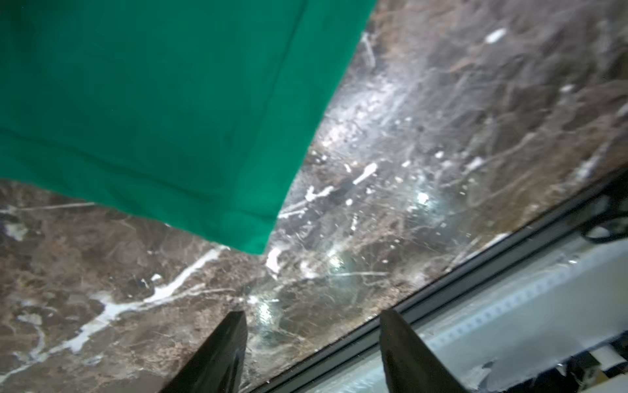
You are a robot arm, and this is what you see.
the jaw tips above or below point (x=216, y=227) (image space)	below
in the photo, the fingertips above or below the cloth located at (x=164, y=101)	below
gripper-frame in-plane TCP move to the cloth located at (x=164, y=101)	left 53 mm and up 81 mm
